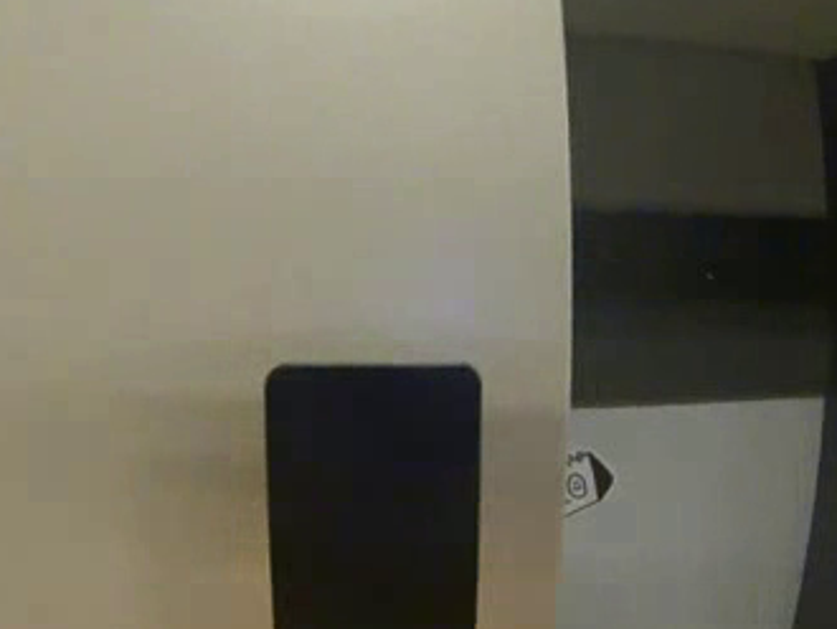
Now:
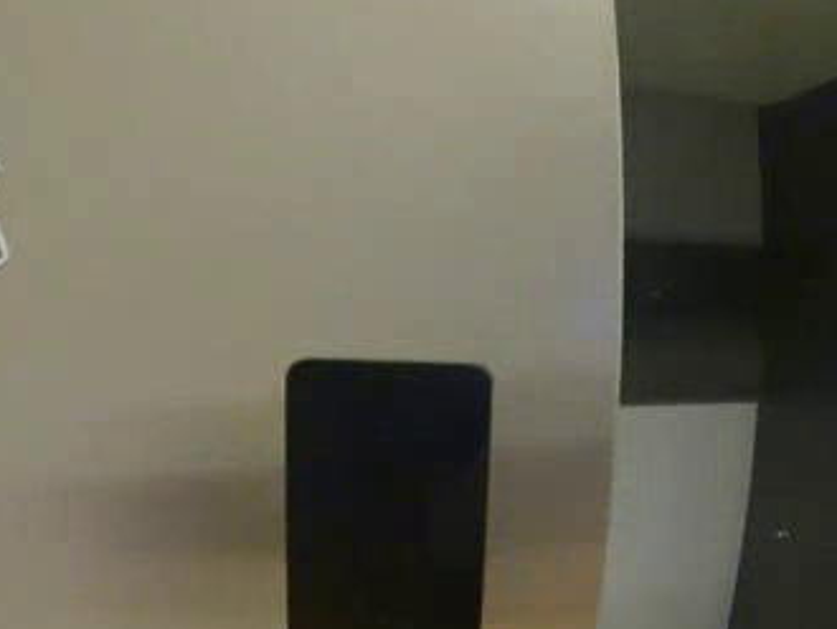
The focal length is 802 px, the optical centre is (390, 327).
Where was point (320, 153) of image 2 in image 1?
[252, 116]
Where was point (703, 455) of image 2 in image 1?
[756, 458]
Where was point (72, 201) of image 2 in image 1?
out of view
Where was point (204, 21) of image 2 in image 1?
out of view
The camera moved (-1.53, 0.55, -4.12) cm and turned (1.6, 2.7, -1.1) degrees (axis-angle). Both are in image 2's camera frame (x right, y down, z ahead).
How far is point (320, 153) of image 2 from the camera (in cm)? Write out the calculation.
Same point in image 1: (252, 116)
Lens distortion: too large to triangulate
Estimated depth ≈ 18.5 cm
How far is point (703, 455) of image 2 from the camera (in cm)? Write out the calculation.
Same point in image 1: (756, 458)
Lens distortion: too large to triangulate
Estimated depth ≈ 51.9 cm
